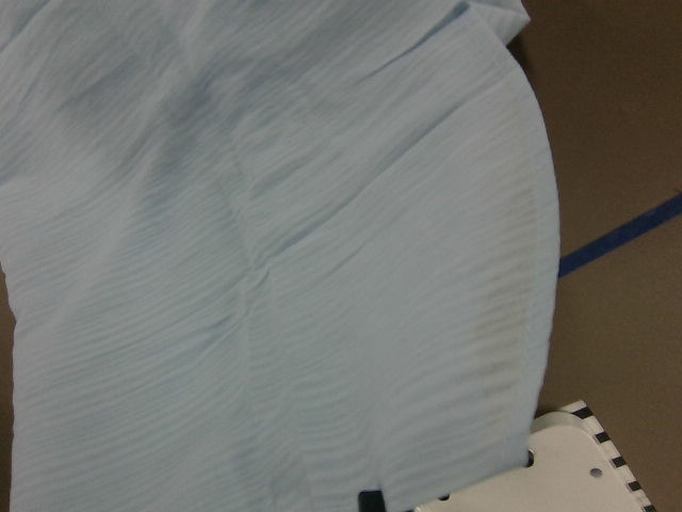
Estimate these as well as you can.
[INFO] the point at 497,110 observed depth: 27 centimeters
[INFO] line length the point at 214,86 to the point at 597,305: 26 centimeters
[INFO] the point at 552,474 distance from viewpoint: 31 centimeters
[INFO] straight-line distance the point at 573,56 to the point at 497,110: 4 centimeters
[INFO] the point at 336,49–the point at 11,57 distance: 22 centimeters
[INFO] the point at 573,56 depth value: 25 centimeters
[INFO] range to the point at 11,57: 33 centimeters
